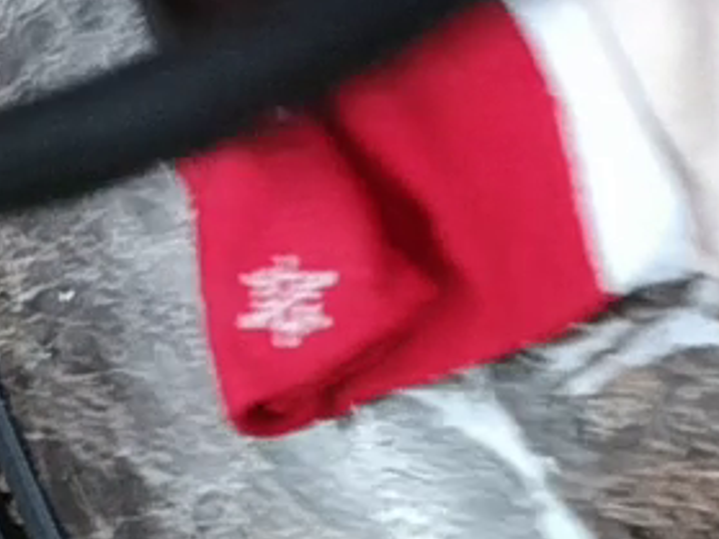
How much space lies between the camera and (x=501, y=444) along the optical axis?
0.15 m

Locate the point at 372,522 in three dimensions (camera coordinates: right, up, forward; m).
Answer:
(0.002, -0.046, 0.157)

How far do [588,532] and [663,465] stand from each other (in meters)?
0.02

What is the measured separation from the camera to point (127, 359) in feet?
0.60

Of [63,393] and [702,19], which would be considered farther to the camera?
[63,393]

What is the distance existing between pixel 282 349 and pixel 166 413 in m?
0.05

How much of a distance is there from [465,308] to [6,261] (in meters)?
0.12

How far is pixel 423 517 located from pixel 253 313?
0.158ft

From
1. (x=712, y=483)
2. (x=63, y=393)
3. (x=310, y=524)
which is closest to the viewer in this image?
(x=712, y=483)

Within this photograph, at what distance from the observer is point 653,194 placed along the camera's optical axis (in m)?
0.14

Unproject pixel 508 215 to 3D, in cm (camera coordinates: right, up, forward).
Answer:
(2.5, 0.9, 14.4)

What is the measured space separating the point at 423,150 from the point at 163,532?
9.3cm

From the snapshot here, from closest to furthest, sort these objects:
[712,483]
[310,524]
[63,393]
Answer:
1. [712,483]
2. [310,524]
3. [63,393]

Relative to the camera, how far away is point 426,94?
0.15m

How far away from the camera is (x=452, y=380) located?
155mm

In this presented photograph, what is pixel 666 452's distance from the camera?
0.14 metres

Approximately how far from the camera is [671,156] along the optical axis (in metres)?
0.14

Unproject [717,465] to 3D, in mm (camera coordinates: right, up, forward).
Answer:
(59, -32, 136)

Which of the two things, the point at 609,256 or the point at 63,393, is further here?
the point at 63,393

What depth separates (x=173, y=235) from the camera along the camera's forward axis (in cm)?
18.2

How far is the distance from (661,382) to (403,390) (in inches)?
1.74

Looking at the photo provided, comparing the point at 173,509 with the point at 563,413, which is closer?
the point at 563,413

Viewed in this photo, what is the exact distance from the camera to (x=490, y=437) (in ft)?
0.50
